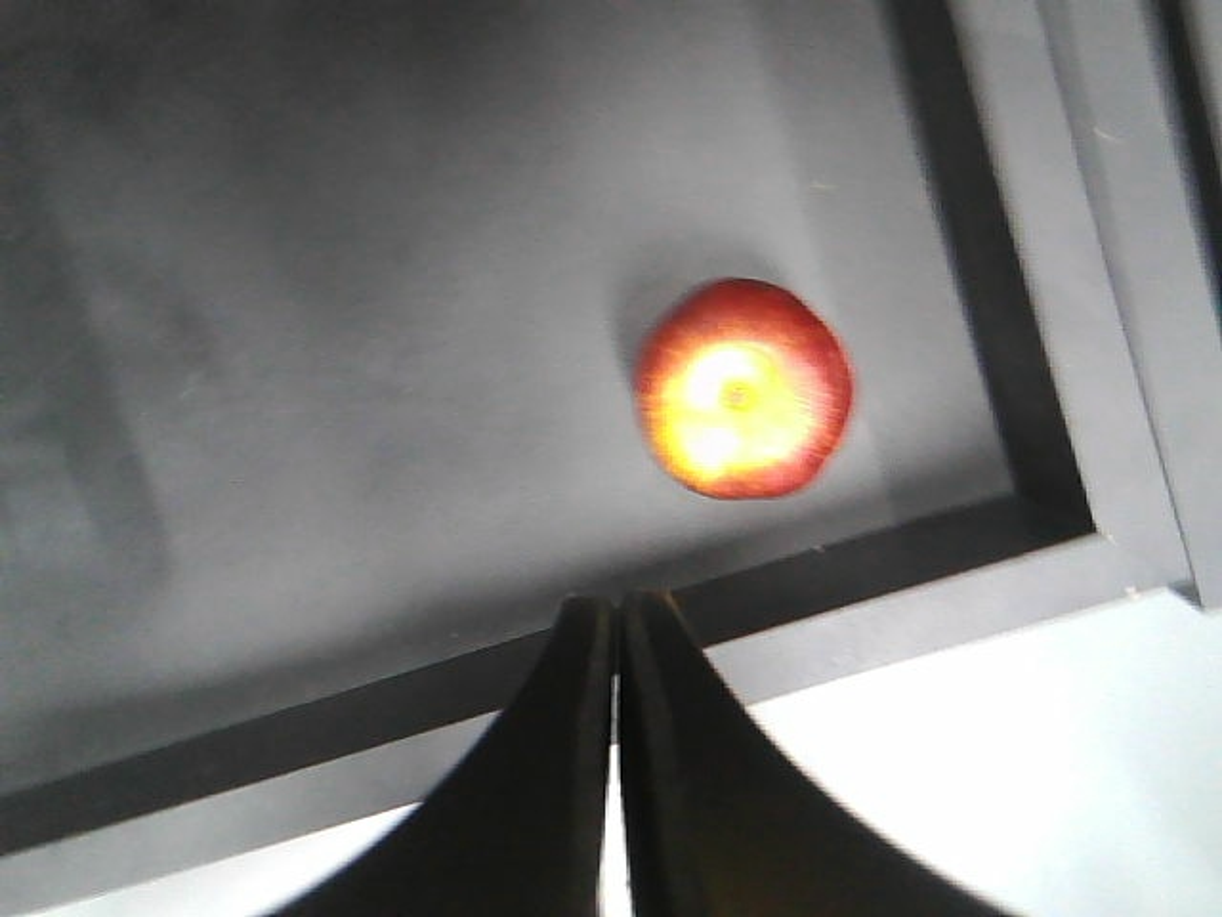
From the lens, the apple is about 0.287 m away.
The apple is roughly 0.068 m across.
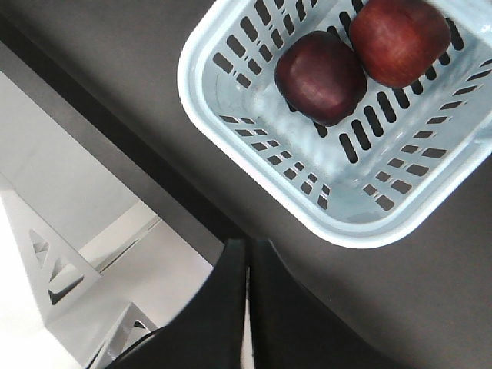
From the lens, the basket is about 0.379 m away.
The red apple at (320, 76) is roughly 0.079 m across.
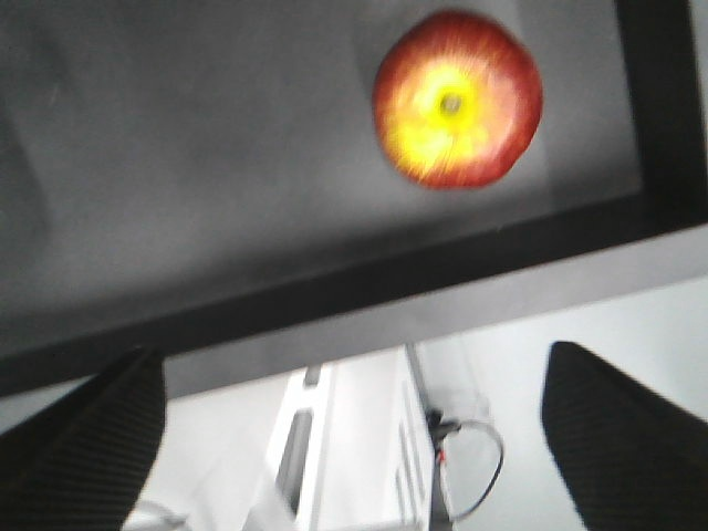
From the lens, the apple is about 0.211 m away.
